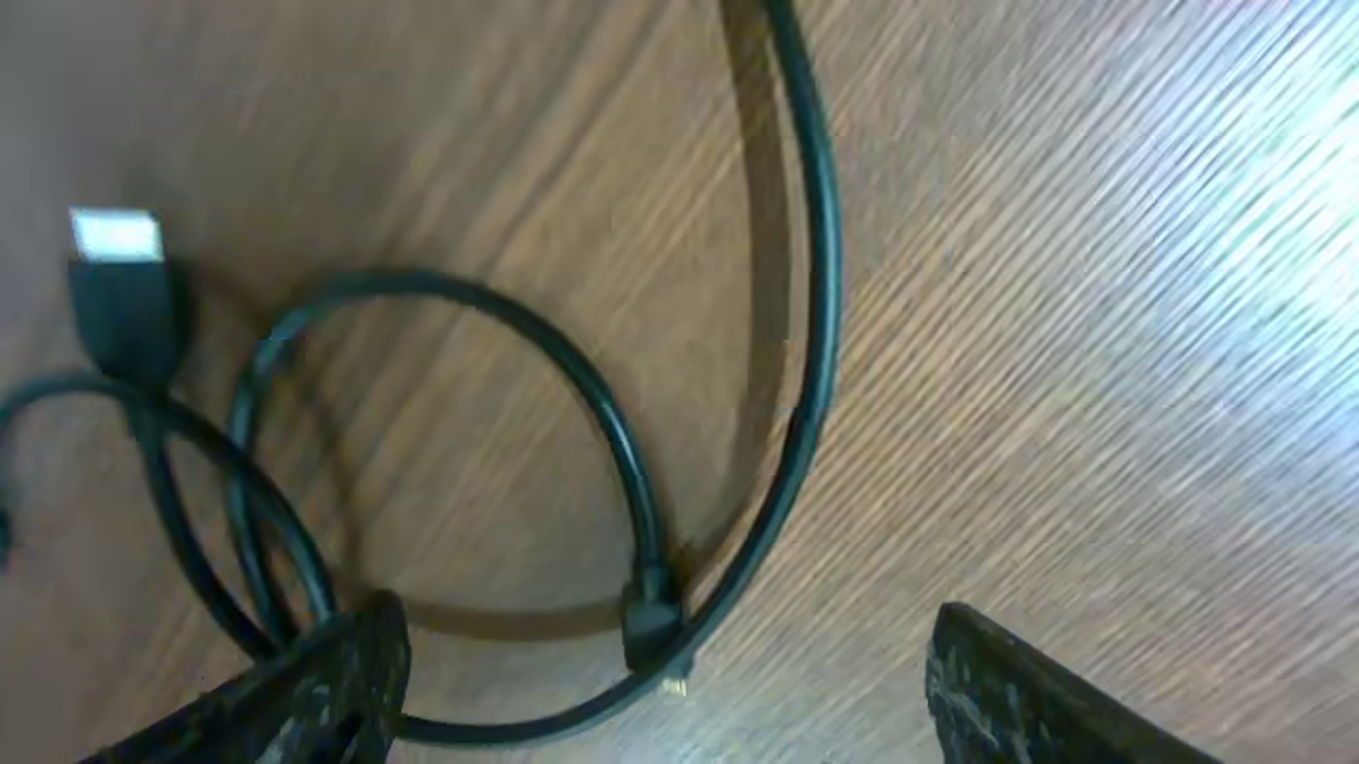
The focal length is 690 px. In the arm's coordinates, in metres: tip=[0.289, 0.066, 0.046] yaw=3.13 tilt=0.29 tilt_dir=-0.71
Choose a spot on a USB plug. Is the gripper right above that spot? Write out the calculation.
USB plug: pixel (117, 266)
Spot straight below the gripper: (734, 475)
Offset right in the picture ≈ -0.142 m
Offset up in the picture ≈ 0.044 m
Picture right, in the arm's axes = (cos(yaw), sin(yaw)) = (cos(3.13), sin(3.13)) = (-1.000, 0.012)
Picture up, in the arm's axes = (-sin(yaw), cos(yaw)) = (-0.012, -1.000)
Move = offset right * picture right + offset up * picture up = -0.142 * (-1.000, 0.012) + 0.044 * (-0.012, -1.000) = (0.141, -0.046) m
Goal = tip + move = (0.289, 0.066) + (0.141, -0.046) = (0.430, 0.020) m
Length of the move = sqrt(0.141^2 + (-0.046)^2) = 0.148 m
Lined up (within 0.02 m)? 0.148 >= 0.02, so no
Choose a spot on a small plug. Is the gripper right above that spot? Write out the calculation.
Small plug: pixel (650, 629)
Spot straight below the gripper: (734, 475)
Offset right in the picture ≈ -0.018 m
Offset up in the picture ≈ -0.036 m
Picture right, in the arm's axes = (cos(yaw), sin(yaw)) = (cos(3.13), sin(3.13)) = (-1.000, 0.012)
Picture up, in the arm's axes = (-sin(yaw), cos(yaw)) = (-0.012, -1.000)
Move = offset right * picture right + offset up * picture up = -0.018 * (-1.000, 0.012) + (-0.036) * (-0.012, -1.000) = (0.018, 0.036) m
Goal = tip + move = (0.289, 0.066) + (0.018, 0.036) = (0.307, 0.102) m
Length of the move = sqrt(0.018^2 + 0.036^2) = 0.040 m
Lined up (within 0.02 m)? 0.040 >= 0.02, so no
